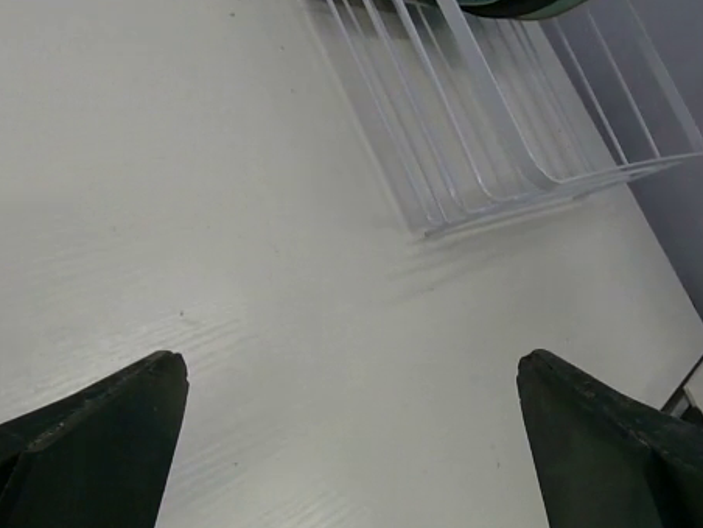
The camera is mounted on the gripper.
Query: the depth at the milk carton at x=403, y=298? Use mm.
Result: not in this picture
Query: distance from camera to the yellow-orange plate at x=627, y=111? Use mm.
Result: yellow-orange plate not visible
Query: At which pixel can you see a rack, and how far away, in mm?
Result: x=496, y=117, 340 mm
